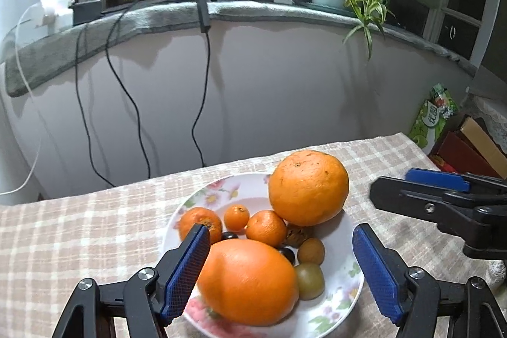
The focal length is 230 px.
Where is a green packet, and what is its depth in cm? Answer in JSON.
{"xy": [435, 115], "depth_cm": 67.1}
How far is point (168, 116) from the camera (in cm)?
40.0
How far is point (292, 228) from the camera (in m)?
0.212
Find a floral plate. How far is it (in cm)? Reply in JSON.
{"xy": [339, 322], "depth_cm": 14.2}
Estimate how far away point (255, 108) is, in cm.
47.4
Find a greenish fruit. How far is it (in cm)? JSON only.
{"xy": [309, 280], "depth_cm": 16.8}
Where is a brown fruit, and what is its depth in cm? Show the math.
Position in the image: (311, 250)
Opposite edges: (297, 251), (325, 251)
Size in the image = 325 - 297 = 28 px
Real size: about 2.6 cm
Distance = focal length * real size / size in the image = 230 * 2.6 / 28 = 21.4 cm
